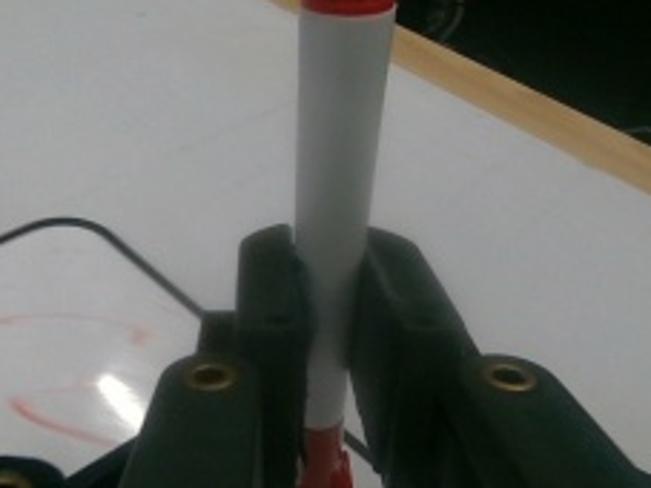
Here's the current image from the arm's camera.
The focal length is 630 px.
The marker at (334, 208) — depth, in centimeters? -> 8.7 centimeters.
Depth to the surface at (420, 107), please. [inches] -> 12.7 inches.
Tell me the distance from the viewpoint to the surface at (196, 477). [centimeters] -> 5.5 centimeters.
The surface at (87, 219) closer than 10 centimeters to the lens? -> No.
